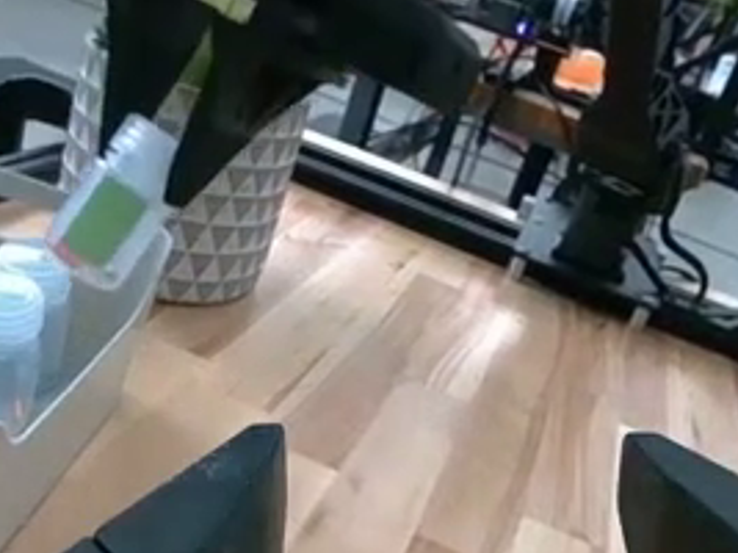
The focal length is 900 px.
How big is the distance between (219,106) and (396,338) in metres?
0.284

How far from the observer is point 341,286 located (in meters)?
0.631

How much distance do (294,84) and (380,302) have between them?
0.987 ft

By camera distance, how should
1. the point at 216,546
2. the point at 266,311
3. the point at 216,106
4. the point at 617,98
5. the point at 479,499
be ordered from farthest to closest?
the point at 617,98, the point at 266,311, the point at 479,499, the point at 216,106, the point at 216,546

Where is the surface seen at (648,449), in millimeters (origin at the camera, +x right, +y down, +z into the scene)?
(31, 19, 99)

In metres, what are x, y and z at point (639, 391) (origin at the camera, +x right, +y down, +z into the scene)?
(0.190, 0.081, 0.619)

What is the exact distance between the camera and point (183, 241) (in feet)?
1.683

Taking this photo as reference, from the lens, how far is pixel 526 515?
0.438 metres

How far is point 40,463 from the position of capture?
1.063 ft

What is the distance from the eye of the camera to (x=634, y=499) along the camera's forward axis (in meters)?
0.101

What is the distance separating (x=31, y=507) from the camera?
0.336 meters

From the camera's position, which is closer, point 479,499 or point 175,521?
point 175,521

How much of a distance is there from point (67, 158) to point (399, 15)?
0.308 m

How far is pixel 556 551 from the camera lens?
41.7 cm

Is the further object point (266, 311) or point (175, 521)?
point (266, 311)

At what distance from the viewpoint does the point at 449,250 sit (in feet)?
2.538

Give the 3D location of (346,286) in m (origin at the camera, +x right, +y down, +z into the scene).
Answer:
(-0.015, 0.007, 0.634)

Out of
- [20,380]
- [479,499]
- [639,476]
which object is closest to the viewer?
[639,476]

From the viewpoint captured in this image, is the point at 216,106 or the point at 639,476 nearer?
the point at 639,476

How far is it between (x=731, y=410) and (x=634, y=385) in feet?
0.253

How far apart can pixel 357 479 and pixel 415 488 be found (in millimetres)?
30

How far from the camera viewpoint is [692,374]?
0.677m

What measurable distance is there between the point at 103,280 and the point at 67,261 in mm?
15
